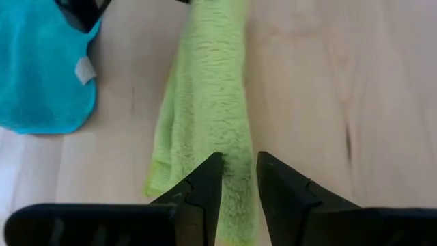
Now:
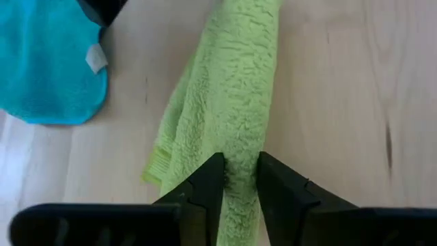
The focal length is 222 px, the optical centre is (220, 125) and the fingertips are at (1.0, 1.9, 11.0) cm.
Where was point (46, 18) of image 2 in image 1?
[35, 33]
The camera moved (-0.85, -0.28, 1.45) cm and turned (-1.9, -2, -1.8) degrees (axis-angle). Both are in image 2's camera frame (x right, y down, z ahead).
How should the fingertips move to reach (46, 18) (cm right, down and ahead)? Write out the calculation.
Match in image 1: (35, 33)
Lens distortion: small
Without the rotation = (35, 33) rotated by (1.9, 2, 1.8) degrees = (48, 21)
Shift in y = 21 - 18 = 3 px, too small to triangulate
Estimated depth ≈ 22.9 cm
Right of the camera ≈ -18.3 cm
Down from the camera ≈ -11.2 cm
From the fingertips = (right, down, depth) - fingertips = (-18.3, -11.2, 22.9) - (1.0, 1.9, 11.0) = (-19.3, -13.1, 11.9) cm
Between the fingers? no
